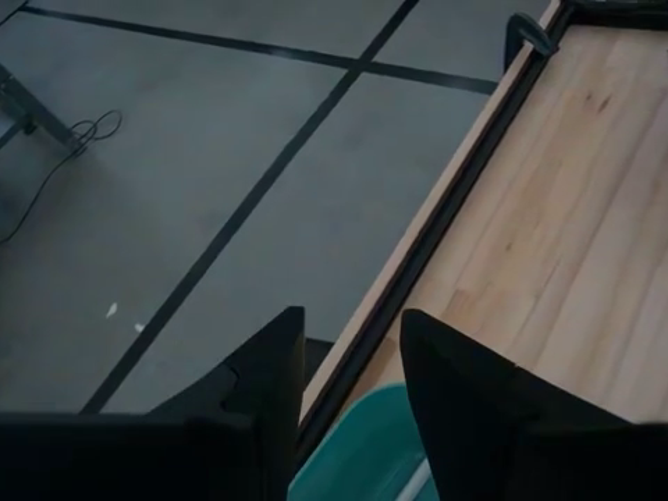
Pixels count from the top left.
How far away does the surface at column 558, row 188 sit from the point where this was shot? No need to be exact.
It's about 48 cm away.
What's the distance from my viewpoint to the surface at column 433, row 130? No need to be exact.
I'd estimate 174 cm.
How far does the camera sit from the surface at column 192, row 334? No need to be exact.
155 cm, roughly.
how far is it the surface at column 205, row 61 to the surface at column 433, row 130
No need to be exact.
~147 cm
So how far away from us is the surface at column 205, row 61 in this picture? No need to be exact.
Close to 250 cm.
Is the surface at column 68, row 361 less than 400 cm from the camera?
Yep.
